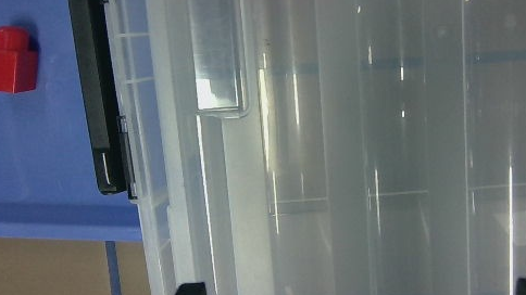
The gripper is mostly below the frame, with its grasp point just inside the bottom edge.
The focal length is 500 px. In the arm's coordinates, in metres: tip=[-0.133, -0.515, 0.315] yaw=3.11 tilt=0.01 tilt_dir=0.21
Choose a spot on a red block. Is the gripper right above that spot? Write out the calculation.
Red block: at (10, 64)
Where the gripper would land: (339, 133)
Offset right in the picture ≈ -0.288 m
Offset up in the picture ≈ 0.070 m
Picture right, in the arm's axes = (cos(yaw), sin(yaw)) = (cos(3.11), sin(3.11)) = (-1.000, 0.032)
Picture up, in the arm's axes = (-sin(yaw), cos(yaw)) = (-0.032, -1.000)
Move = offset right · picture right + offset up · picture up = -0.288 · (-1.000, 0.032) + 0.070 · (-0.032, -1.000) = (0.286, -0.079) m
Target = tip + move = (-0.133, -0.515) + (0.286, -0.079) = (0.153, -0.594) m
Length of the move = √(0.286² + (-0.079)²) = 0.297 m
Lined up (within 0.02 m)? 0.297 ≥ 0.02, so no
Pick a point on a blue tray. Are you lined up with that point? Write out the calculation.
Blue tray: at (32, 187)
Where the gripper would land: (339, 133)
Offset right in the picture ≈ -0.299 m
Offset up in the picture ≈ -0.050 m
Picture right, in the arm's axes = (cos(yaw), sin(yaw)) = (cos(3.11), sin(3.11)) = (-1.000, 0.032)
Picture up, in the arm's axes = (-sin(yaw), cos(yaw)) = (-0.032, -1.000)
Move = offset right · picture right + offset up · picture up = -0.299 · (-1.000, 0.032) + (-0.050) · (-0.032, -1.000) = (0.301, 0.040) m
Target = tip + move = (-0.133, -0.515) + (0.301, 0.040) = (0.168, -0.475) m
Length of the move = √(0.301² + 0.040²) = 0.304 m
Lined up (within 0.02 m)? 0.304 ≥ 0.02, so no
